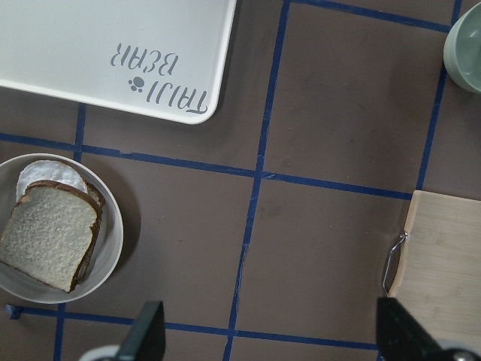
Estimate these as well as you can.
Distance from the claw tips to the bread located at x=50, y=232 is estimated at three hundred seventy-nine millimetres.
